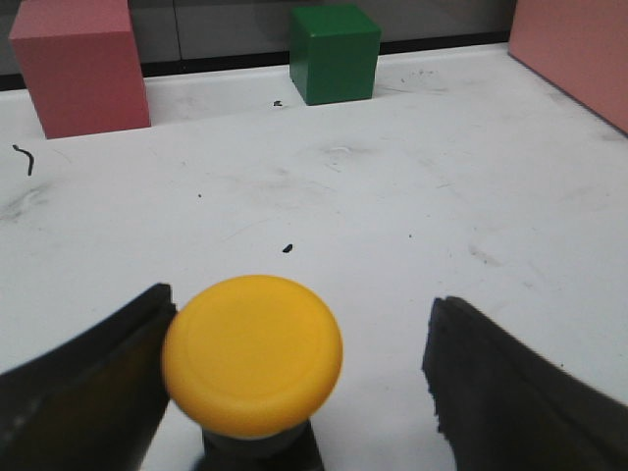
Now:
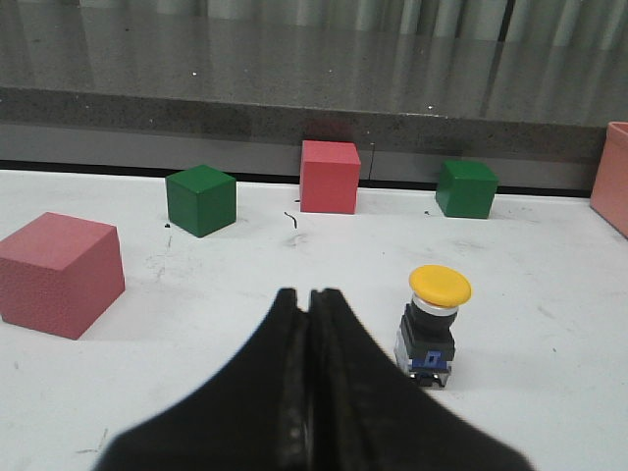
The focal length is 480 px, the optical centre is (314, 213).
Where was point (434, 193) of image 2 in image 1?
[287, 68]
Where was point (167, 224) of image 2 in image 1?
out of view
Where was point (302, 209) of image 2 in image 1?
[48, 134]
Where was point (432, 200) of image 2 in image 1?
[286, 81]
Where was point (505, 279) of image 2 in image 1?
[411, 203]
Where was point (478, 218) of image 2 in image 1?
[358, 99]
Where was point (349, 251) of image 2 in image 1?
[133, 205]
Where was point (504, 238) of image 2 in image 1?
[401, 127]
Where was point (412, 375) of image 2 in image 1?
out of view
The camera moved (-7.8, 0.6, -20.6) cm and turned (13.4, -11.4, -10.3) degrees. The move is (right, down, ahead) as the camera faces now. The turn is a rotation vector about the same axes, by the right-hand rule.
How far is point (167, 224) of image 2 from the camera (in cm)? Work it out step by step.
Same point in image 1: out of view, so can't triangulate
Estimated depth ≈ 47.7 cm
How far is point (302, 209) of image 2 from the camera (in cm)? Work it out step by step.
Same point in image 1: (48, 134)
Lens distortion: small
With the camera's turn undone = (48, 134) rotated by (-13.4, 11.4, 10.3) degrees = (172, 215)
Parallax in x = 172 - 302 = -130 px
Pixels from centre = 172 - 314 = -142 px
Depth = (focal length × move right - pixels from centre × move ahead) / parallax = (480 × (-7.8) - (-142) × (-20.6)) / (-130) = (-3744 - 2925.2) / (-130) = -6669.2 / (-130) = 51.3 cm
